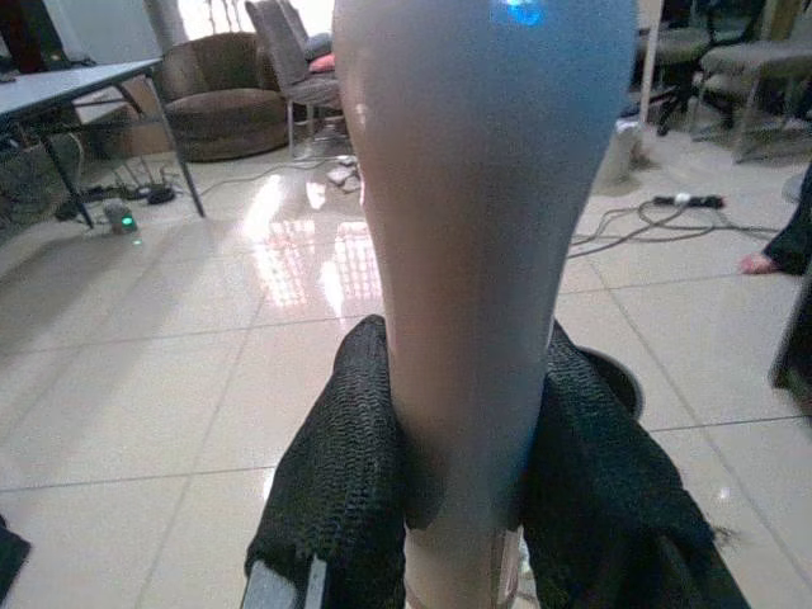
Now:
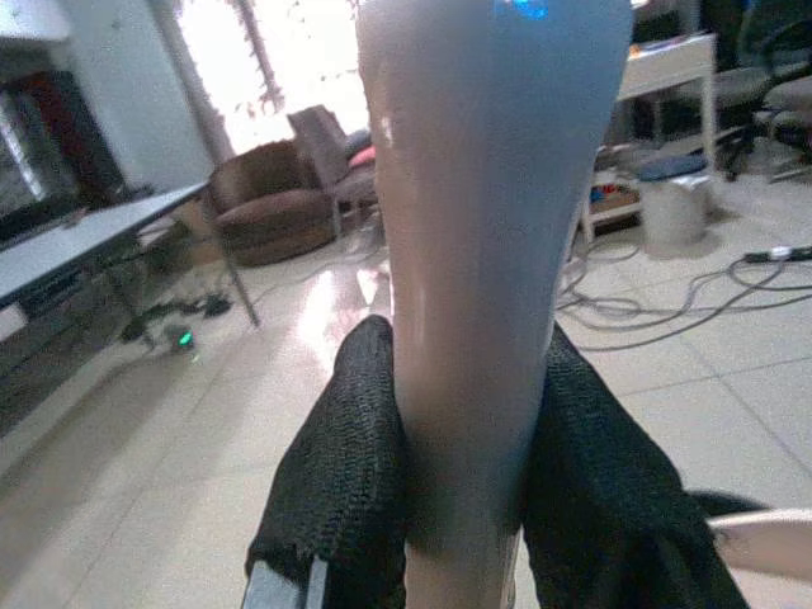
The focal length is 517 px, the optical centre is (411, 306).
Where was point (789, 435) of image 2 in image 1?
[651, 337]
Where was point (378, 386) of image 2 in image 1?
on the gripper
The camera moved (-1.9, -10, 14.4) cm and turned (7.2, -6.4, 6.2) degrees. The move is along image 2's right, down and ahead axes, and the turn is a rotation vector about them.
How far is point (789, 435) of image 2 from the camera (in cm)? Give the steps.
Same point in image 1: (651, 337)
Lens distortion: small
Without the rotation = (651, 337) rotated by (-7.2, 6.4, -6.2) degrees = (735, 375)
Disparity in y = 375 − 435 = -60 px
Pixels from centre = 375 − 306 = 69 px
Depth = (focal length × move down − pixels from centre × move ahead) ÷ disparity = (517 × (-10) − 69 × 14.4) ÷ (-60) = (-5170 − 993.6) ÷ (-60) = -6163.6 ÷ (-60) = 102.7 cm
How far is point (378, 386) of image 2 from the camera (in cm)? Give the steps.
Same point in image 1: it moves with the camera, so can't triangulate
Depth by eye ≈ 7.2 cm
